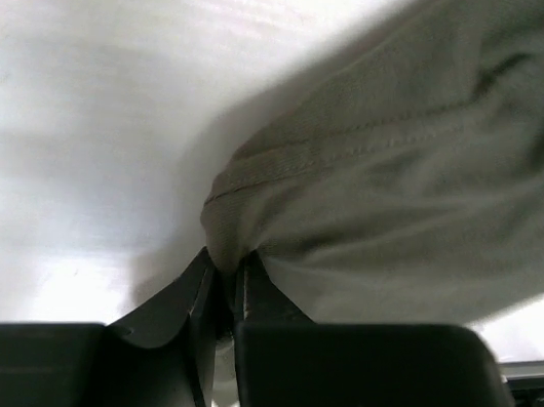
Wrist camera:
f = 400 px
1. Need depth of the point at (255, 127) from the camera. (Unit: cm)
~12.4 centimeters.
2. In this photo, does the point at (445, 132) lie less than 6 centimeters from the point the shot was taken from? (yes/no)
No.
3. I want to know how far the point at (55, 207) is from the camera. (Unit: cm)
~13.1 centimeters.
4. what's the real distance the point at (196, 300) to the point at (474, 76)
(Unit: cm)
~10.1 centimeters.
